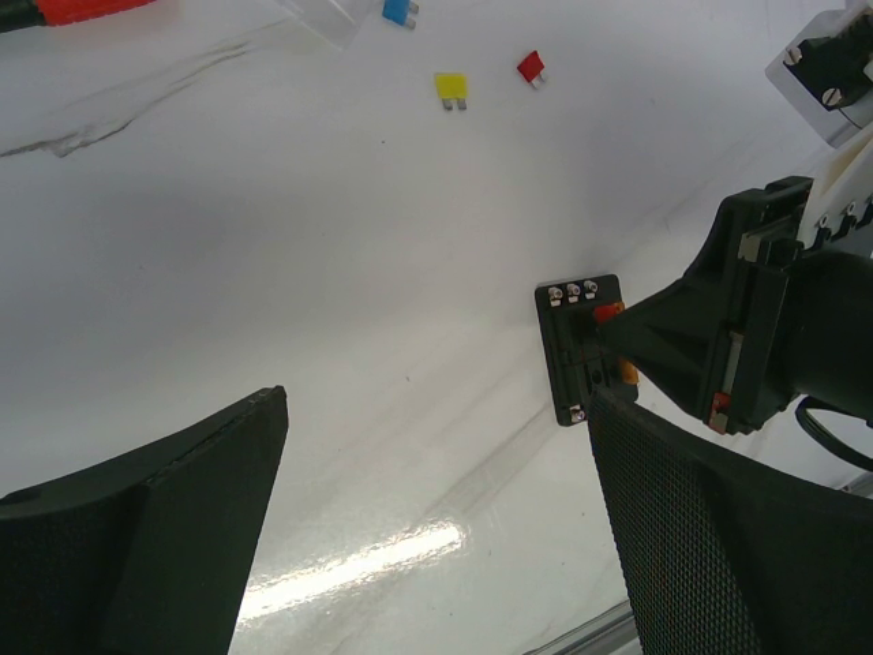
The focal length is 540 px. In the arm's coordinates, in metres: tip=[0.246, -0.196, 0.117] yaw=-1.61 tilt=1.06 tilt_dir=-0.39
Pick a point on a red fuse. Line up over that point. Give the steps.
Red fuse: at (532, 68)
Spot straight below the gripper: (295, 387)
Gap right in the image ~ 0.141 m
Gap up in the image ~ 0.194 m
Image right, in the arm's axes = (cos(yaw), sin(yaw)) = (cos(-1.61), sin(-1.61)) = (-0.039, -0.999)
Image up, in the arm's axes = (-sin(yaw), cos(yaw)) = (0.999, -0.039)
Move = gap right * image right + gap up * image up = 0.141 * (-0.039, -0.999) + 0.194 * (0.999, -0.039) = (0.188, -0.148) m
Target = tip + move = (0.246, -0.196) + (0.188, -0.148) = (0.434, -0.344) m
Length of the move = sqrt(0.188**2 + (-0.148)**2) = 0.239 m
Lined up to begin with (within 0.02 m)? 0.239 >= 0.02, so no
